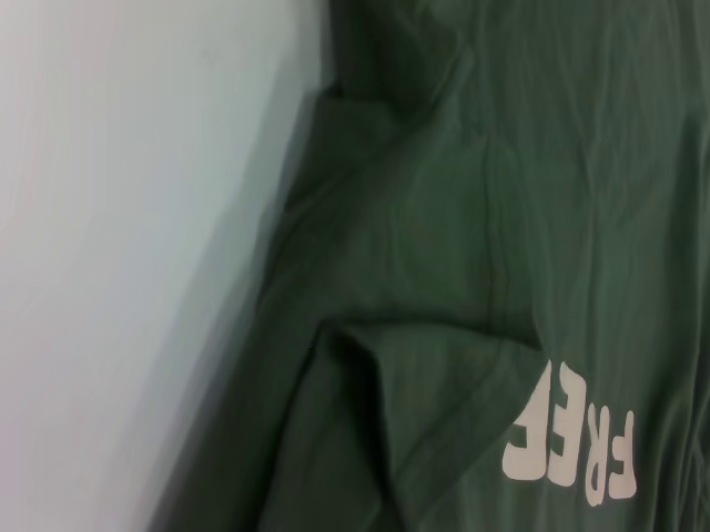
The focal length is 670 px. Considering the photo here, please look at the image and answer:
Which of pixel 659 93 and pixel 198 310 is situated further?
pixel 659 93

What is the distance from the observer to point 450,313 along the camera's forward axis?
23.9 centimetres

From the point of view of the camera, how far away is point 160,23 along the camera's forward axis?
163mm

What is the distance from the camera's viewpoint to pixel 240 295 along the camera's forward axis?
0.177 meters

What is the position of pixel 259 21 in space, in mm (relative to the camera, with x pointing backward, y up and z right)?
(-186, 68, -24)

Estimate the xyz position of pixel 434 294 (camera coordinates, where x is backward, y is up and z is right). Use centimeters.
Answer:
(-23.1, -0.8, 3.0)

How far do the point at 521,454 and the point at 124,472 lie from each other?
0.177 metres

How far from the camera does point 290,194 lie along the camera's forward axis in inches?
7.58

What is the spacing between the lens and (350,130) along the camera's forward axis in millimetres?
198

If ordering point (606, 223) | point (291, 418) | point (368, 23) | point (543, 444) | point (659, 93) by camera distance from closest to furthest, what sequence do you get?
point (291, 418) < point (368, 23) < point (543, 444) < point (606, 223) < point (659, 93)

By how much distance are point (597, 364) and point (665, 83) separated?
21.5 centimetres

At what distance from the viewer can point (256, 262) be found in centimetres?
18.2

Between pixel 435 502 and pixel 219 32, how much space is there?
15.3 centimetres

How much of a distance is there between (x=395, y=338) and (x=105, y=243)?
0.297 feet

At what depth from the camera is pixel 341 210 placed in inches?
7.45

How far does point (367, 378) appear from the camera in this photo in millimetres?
195

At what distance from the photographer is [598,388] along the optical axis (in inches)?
13.45

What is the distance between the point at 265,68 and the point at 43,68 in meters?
0.063

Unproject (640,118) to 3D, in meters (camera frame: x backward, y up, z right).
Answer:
(-0.407, 0.091, 0.175)

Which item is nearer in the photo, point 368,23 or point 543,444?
point 368,23

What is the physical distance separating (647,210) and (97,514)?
362 mm

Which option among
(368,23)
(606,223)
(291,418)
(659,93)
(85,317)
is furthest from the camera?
(659,93)

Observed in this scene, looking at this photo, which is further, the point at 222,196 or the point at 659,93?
the point at 659,93
